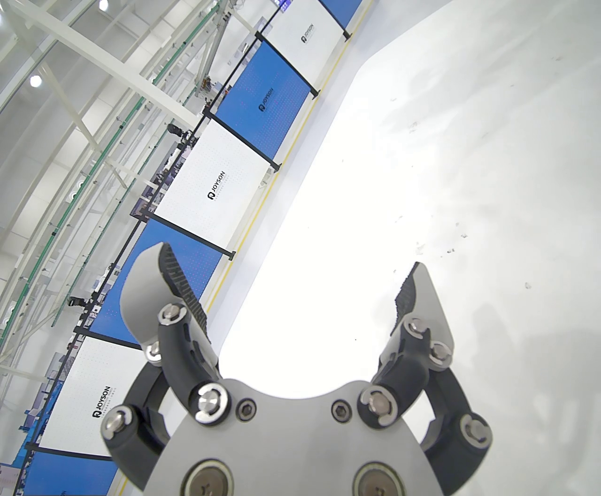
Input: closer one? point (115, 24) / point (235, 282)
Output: point (235, 282)
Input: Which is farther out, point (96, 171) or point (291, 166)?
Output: point (96, 171)
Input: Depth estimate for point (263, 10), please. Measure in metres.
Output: 4.63 m
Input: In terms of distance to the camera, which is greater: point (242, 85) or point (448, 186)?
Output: point (242, 85)
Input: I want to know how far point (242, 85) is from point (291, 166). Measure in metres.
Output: 1.32 m
